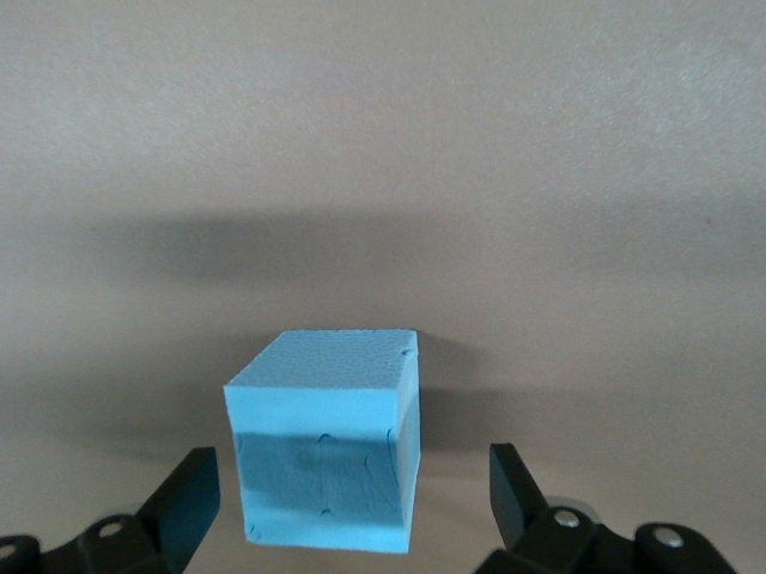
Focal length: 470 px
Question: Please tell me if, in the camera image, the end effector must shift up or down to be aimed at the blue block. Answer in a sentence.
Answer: The gripper, to aim squarely at the blue block, must move in the image up.

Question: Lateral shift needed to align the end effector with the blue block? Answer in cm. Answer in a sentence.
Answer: The off-center distance of the blue block from the gripper centerline is 0.8 centimeters to the left.

